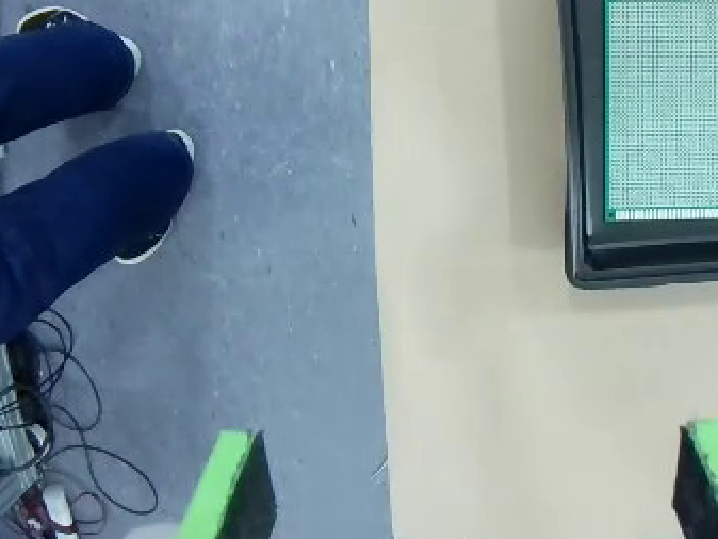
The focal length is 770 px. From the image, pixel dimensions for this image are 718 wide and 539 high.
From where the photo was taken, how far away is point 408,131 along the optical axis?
1.284 ft

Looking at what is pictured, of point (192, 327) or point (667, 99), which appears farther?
point (192, 327)

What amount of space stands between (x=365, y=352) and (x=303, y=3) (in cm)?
63.0

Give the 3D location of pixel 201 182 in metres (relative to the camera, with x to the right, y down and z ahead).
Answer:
(-0.289, -0.154, 1.372)

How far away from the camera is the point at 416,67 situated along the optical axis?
1.249 feet

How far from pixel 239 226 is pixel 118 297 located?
1.029 ft

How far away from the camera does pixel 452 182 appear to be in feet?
1.30

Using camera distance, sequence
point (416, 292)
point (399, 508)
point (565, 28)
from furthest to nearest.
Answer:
point (399, 508)
point (416, 292)
point (565, 28)

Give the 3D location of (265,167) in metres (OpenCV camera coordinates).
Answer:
(-0.167, -0.177, 1.338)

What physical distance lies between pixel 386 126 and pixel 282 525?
134.8 centimetres

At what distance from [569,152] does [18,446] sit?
145.8 cm

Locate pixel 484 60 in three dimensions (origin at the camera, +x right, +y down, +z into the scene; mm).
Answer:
(62, -105, 373)

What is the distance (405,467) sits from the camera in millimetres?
454

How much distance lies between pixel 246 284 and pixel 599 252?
108.4 cm

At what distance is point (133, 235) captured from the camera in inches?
46.31

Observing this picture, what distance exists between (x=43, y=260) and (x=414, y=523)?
2.143 feet

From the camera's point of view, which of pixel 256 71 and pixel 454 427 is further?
pixel 256 71

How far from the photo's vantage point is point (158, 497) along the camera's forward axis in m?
1.62

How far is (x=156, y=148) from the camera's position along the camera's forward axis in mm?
1246

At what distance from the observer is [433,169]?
395mm

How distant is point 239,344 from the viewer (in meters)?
1.46

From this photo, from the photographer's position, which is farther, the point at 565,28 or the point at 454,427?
the point at 454,427

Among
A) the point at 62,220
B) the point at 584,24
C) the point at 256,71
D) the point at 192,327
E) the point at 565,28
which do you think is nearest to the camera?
the point at 565,28
